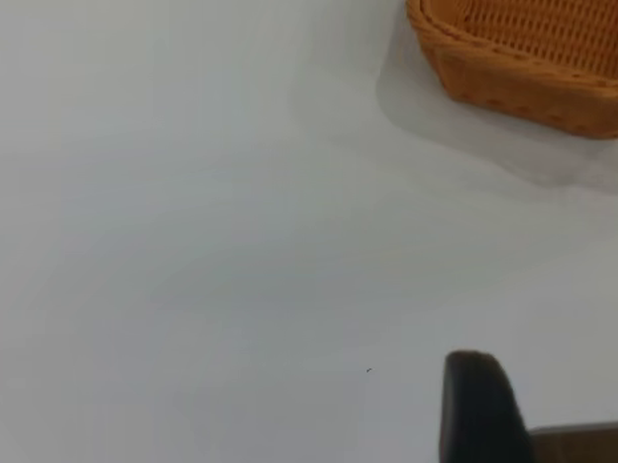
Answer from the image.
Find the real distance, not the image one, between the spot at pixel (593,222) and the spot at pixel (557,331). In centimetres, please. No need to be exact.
about 8 cm
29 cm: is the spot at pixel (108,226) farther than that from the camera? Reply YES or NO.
YES
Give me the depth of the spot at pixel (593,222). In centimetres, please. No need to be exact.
about 52 cm
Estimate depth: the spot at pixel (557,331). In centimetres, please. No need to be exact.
about 49 cm
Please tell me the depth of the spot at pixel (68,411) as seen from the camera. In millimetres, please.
about 460 mm
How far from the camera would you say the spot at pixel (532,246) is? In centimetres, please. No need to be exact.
about 51 cm
